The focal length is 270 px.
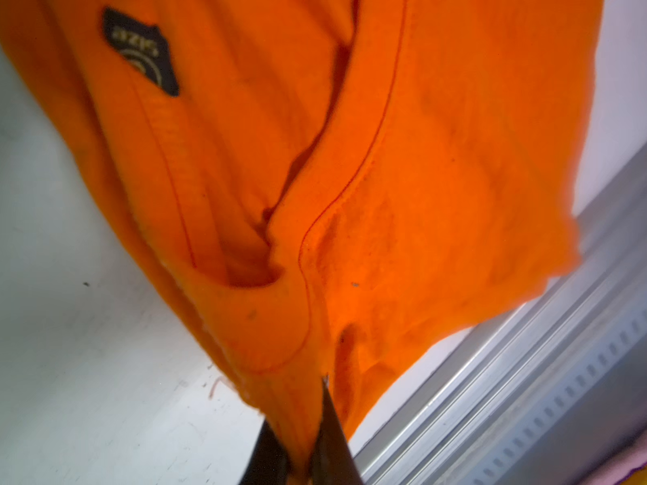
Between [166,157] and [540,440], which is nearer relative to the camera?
[166,157]

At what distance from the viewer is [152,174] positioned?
0.280 ft

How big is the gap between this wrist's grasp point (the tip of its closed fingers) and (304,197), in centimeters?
6.8

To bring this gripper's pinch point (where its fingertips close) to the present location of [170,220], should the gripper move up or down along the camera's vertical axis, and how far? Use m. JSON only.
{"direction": "up", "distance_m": 0.057}

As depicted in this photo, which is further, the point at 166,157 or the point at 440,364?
the point at 440,364

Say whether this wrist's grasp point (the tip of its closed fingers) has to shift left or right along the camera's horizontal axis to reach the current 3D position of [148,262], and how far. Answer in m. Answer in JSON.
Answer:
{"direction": "left", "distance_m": 0.057}

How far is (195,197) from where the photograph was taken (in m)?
0.094

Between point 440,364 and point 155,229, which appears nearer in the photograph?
point 155,229

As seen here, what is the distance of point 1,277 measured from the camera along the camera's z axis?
0.087 metres

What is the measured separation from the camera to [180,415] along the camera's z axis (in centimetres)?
12.9

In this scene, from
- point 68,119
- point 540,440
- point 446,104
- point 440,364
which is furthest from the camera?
point 540,440

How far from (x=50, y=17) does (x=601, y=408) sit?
415 mm

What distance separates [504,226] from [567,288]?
0.278 feet

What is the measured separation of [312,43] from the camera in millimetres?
93

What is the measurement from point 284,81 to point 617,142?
18.1cm

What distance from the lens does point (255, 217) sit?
105 mm

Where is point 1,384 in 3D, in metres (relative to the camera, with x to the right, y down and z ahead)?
(-0.127, 0.052, 0.098)

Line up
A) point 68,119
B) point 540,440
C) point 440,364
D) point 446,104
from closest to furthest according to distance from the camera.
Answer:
point 68,119 → point 446,104 → point 440,364 → point 540,440

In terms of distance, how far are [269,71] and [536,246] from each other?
6.42 inches

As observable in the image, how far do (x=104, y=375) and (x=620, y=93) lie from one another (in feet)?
0.892

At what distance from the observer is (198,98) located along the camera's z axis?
0.284ft

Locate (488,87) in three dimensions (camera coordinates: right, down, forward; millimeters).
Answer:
(69, -61, 119)

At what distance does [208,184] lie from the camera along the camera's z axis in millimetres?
97

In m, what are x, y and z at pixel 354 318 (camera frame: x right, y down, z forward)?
(0.014, 0.035, 0.136)

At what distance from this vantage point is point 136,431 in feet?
0.407

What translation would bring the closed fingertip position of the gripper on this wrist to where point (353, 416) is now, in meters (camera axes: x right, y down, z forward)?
(0.022, 0.037, 0.051)

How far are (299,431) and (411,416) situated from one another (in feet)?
0.481
